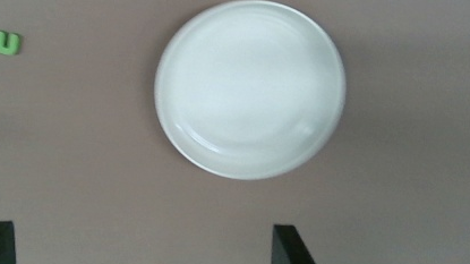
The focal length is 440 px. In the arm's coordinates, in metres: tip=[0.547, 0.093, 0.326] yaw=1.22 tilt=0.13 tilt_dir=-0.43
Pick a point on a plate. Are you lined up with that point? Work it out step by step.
Plate: at (249, 77)
Spot straight below the gripper: (165, 61)
Offset right in the image: about 0.092 m
Offset up in the image: about -0.024 m
Image right, in the arm's axes = (cos(yaw), sin(yaw)) = (cos(1.22), sin(1.22)) = (0.344, 0.939)
Image up, in the arm's axes = (-sin(yaw), cos(yaw)) = (-0.939, 0.344)
Move = offset right * image right + offset up * image up = 0.092 * (0.344, 0.939) + (-0.024) * (-0.939, 0.344) = (0.054, 0.078) m
Goal = tip + move = (0.547, 0.093) + (0.054, 0.078) = (0.601, 0.171) m
Length of the move = sqrt(0.054^2 + 0.078^2) = 0.095 m
Lined up (within 0.02 m)? 0.095 >= 0.02, so no
